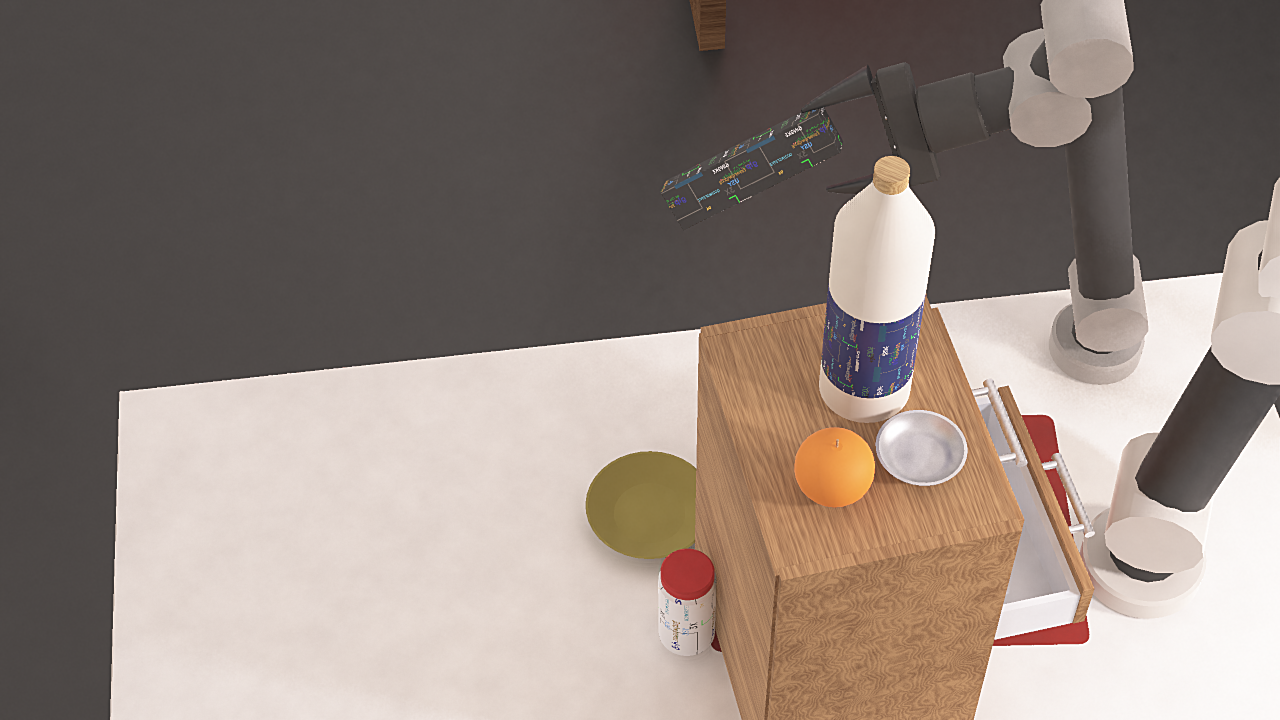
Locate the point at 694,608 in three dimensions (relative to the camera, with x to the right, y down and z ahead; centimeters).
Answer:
(5.8, 26.6, 222.3)

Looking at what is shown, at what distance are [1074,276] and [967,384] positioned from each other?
516mm

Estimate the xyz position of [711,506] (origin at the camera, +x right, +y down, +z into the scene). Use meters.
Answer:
(0.075, 0.154, 2.183)

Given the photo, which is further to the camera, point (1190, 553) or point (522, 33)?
point (522, 33)

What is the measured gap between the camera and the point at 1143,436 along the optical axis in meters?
2.272

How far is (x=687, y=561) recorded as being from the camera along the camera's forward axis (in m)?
2.226

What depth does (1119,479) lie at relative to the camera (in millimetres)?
2269

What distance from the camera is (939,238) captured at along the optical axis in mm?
3671

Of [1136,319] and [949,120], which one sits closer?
[949,120]

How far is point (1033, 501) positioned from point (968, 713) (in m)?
0.238

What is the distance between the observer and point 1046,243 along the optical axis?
366.2 cm

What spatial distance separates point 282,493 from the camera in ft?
8.030

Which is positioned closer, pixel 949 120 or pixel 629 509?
pixel 949 120

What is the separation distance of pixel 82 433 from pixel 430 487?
1.199 m

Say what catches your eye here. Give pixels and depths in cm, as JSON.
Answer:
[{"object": "bowl", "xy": [921, 447], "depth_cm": 195.8}, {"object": "bottle", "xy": [876, 297], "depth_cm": 182.8}]

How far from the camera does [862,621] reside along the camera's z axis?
6.481ft

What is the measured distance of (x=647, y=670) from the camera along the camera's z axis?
2302mm

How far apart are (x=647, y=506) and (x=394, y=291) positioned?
1.298 m
